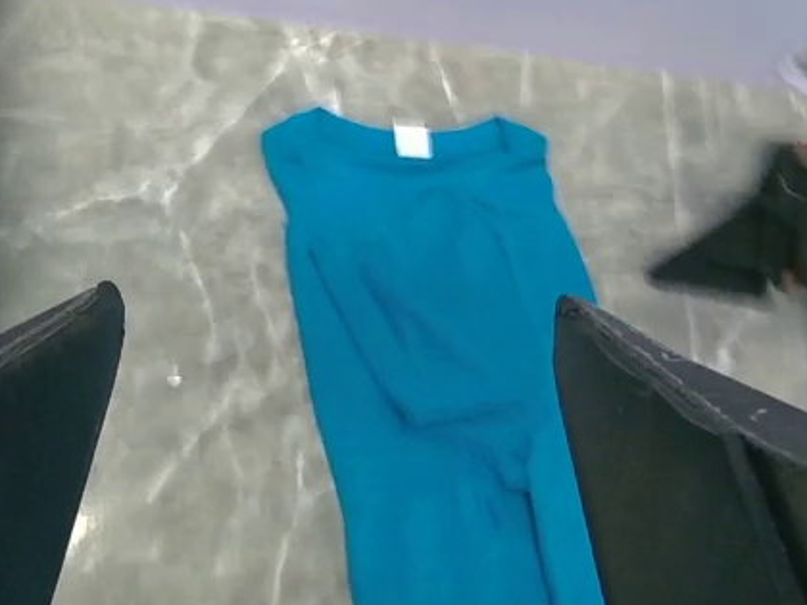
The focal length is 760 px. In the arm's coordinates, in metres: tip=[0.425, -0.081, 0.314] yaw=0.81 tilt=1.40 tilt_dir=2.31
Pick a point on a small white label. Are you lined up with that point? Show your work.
Small white label: pixel (412, 137)
Going straight down, the gripper lands at: (168, 509)
Gap right in the image ≈ 0.142 m
Gap up in the image ≈ 0.269 m
Image right, in the arm's axes = (cos(yaw), sin(yaw)) = (cos(0.81), sin(0.81)) = (0.689, 0.724)
Image up, in the arm's axes = (-sin(yaw), cos(yaw)) = (-0.724, 0.689)
Move = gap right × image right + gap up × image up = 0.142 × (0.689, 0.724) + 0.269 × (-0.724, 0.689) = (-0.097, 0.288) m
New position = tip + move = (0.425, -0.081) + (-0.097, 0.288) = (0.328, 0.207) m
Length of the move = √((-0.097)² + 0.288²) = 0.304 m
Lined up (within 0.02 m)? 0.304 ≥ 0.02, so no
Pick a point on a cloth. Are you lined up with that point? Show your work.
Cloth: pixel (433, 267)
Going straight down, the gripper lands at: (168, 509)
Gap right in the image ≈ 0.155 m
Gap up in the image ≈ 0.162 m
Image right, in the arm's axes = (cos(yaw), sin(yaw)) = (cos(0.81), sin(0.81)) = (0.689, 0.724)
Image up, in the arm's axes = (-sin(yaw), cos(yaw)) = (-0.724, 0.689)
Move = gap right × image right + gap up × image up = 0.155 × (0.689, 0.724) + 0.162 × (-0.724, 0.689) = (-0.010, 0.224) m
New position = tip + move = (0.425, -0.081) + (-0.010, 0.224) = (0.415, 0.143) m
Length of the move = √((-0.010)² + 0.224²) = 0.224 m
Lined up (within 0.02 m)? 0.224 ≥ 0.02, so no
